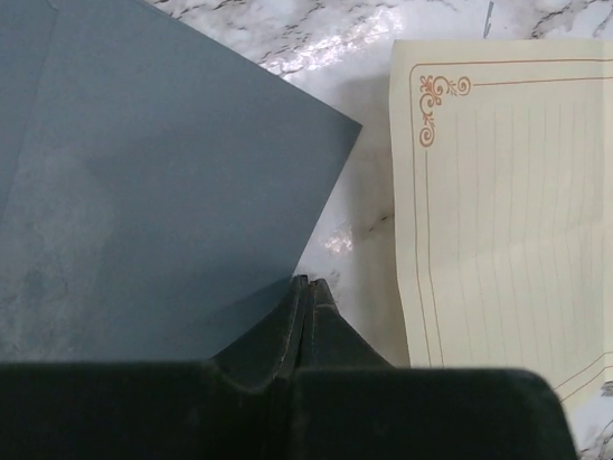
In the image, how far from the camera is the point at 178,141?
13.6 centimetres

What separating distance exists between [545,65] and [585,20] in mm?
30

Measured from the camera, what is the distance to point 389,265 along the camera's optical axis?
159mm

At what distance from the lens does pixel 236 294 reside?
0.148 meters

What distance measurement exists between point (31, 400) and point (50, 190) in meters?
0.115

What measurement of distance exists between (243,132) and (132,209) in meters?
0.042

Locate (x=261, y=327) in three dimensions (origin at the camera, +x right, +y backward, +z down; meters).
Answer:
(-0.010, -0.100, 0.022)

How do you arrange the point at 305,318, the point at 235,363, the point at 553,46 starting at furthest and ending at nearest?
the point at 553,46
the point at 305,318
the point at 235,363

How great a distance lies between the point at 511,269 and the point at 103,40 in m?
0.157

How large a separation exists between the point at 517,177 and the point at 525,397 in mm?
142

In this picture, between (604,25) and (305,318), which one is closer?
(305,318)

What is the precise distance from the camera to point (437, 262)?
0.149m

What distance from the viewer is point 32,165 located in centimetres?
12.9

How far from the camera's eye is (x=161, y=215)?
0.139 meters

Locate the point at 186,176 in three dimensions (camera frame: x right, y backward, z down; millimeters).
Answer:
(-37, -138, -17)

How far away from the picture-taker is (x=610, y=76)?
16.6 centimetres

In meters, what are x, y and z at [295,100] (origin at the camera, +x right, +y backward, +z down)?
(-0.003, -0.142, -0.042)

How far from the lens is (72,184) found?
13.2 cm

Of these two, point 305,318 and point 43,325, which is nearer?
point 305,318

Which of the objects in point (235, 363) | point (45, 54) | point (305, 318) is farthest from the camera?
point (45, 54)

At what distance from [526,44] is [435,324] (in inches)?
4.01

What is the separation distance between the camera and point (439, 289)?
0.495 ft

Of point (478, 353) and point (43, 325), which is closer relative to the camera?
point (43, 325)
